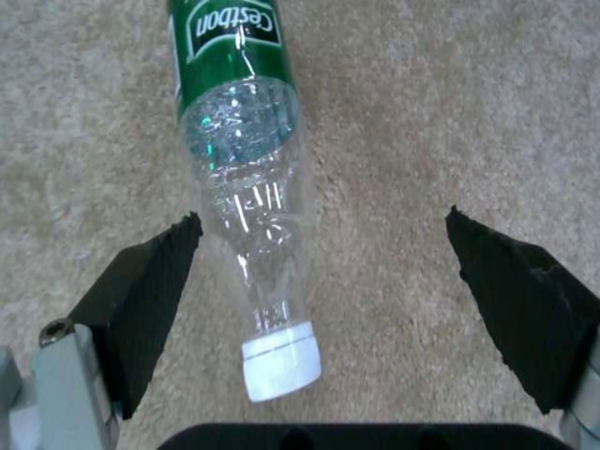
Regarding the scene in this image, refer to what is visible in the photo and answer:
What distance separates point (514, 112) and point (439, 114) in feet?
0.186

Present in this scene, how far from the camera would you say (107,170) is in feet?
0.572

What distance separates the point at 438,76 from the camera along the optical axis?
0.711ft

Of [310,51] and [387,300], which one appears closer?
[387,300]

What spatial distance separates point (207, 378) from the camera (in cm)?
15.4

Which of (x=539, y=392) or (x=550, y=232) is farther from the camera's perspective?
(x=550, y=232)

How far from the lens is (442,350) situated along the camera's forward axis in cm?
16.8

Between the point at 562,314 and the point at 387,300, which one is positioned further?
the point at 387,300

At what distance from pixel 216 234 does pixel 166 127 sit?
8.2 centimetres

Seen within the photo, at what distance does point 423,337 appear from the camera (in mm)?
169

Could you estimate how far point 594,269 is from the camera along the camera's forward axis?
0.187 m

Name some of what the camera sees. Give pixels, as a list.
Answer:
- clear bottle (247,155)

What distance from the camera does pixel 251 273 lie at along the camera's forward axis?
132mm

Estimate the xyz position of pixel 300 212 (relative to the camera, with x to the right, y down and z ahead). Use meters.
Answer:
(0.000, -0.004, 0.142)

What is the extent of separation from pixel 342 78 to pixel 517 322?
15.8cm

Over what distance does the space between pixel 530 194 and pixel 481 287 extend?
0.135m

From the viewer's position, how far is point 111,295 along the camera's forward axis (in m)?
0.076

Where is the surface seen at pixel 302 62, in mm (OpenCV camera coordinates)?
(2, -83, 208)
